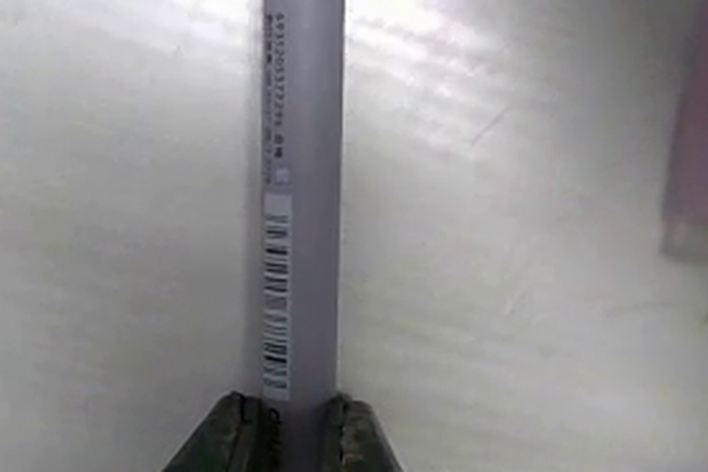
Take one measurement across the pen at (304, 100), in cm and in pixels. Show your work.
Physical size ≈ 1.1 cm
Endpoints: (260, 100), (341, 101)
Size in the image = √((341 - 260)² + (101 - 100)²) = 81 px
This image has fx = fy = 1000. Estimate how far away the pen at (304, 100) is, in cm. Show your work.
Distance = focal length · physical size / size in the image = 1000 · 1.1 / 81 = 13.6 cm
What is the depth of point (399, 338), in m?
0.150
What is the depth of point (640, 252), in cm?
14.9
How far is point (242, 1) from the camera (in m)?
0.139
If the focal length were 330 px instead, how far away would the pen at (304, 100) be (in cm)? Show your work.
Distance = focal length · physical size / size in the image = 330 · 1.1 / 81 = 4.5 cm
